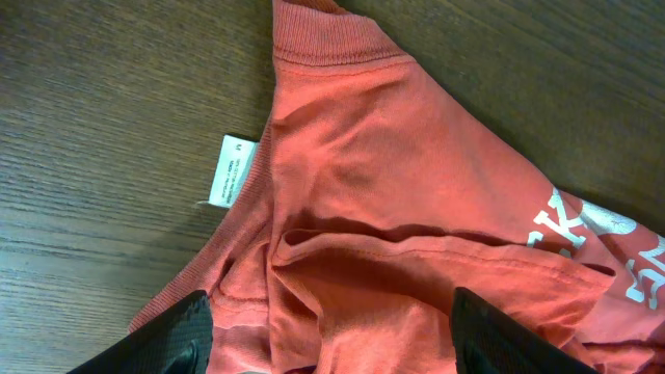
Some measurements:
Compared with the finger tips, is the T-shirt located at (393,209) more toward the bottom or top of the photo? Top
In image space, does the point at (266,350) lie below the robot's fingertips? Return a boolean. True
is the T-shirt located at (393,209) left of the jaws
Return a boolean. False
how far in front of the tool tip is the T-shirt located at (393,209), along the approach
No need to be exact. 7 cm
